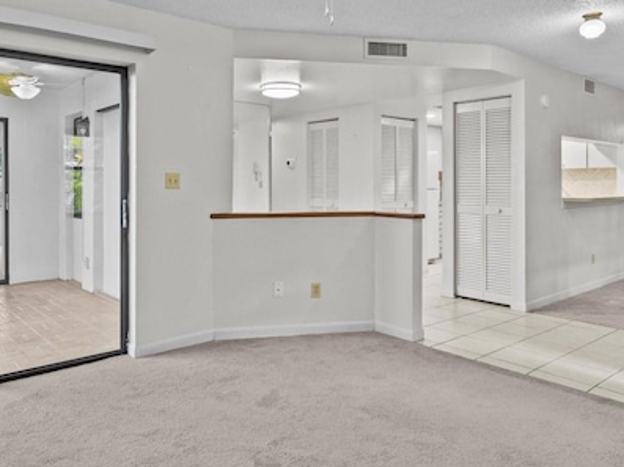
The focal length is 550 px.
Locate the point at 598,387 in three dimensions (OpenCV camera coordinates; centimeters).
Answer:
(168, 90, 355)

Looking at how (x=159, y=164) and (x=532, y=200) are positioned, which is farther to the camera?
(x=532, y=200)

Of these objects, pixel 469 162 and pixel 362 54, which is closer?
pixel 362 54

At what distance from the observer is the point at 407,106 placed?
276 inches

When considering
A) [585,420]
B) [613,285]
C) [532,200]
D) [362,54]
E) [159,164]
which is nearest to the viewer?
[585,420]

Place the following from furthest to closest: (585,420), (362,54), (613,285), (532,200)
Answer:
(613,285) > (532,200) > (362,54) > (585,420)

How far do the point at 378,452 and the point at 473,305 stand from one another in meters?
3.41

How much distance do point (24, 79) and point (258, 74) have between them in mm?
2030

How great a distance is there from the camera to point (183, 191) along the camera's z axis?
12.8 ft

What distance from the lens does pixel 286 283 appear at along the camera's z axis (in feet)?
14.5

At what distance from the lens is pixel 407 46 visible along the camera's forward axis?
4.55 m

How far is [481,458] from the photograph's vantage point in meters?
2.57

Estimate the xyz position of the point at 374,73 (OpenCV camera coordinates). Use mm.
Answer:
(547, -1422, 4848)

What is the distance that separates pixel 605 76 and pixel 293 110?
3.65 metres

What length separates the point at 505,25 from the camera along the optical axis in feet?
13.8

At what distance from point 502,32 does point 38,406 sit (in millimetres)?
4159

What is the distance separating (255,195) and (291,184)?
589 millimetres

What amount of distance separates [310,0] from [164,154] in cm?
143

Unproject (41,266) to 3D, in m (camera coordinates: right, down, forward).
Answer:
(-2.77, 0.34, 5.44)

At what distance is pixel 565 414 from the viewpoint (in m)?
3.10

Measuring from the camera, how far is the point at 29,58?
125 inches

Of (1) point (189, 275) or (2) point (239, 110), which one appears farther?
(2) point (239, 110)

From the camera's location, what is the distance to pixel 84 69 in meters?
3.56
